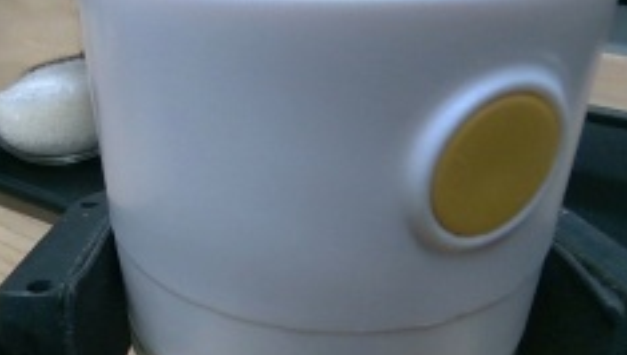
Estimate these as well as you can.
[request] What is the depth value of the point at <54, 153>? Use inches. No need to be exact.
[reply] about 10 in
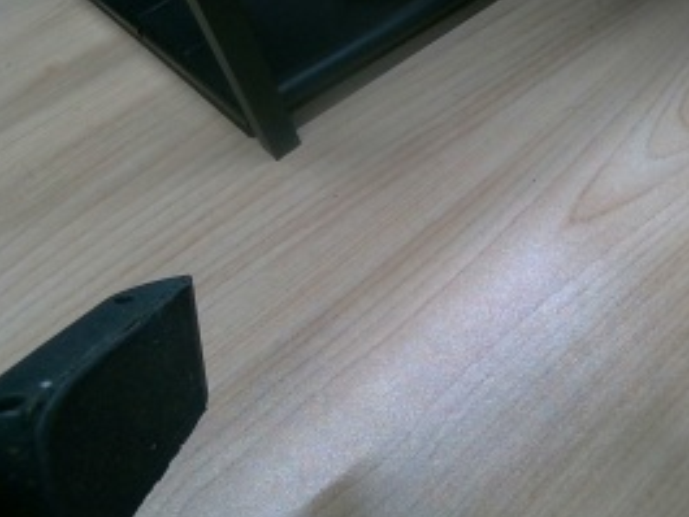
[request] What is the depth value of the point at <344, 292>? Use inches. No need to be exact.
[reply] about 6 in
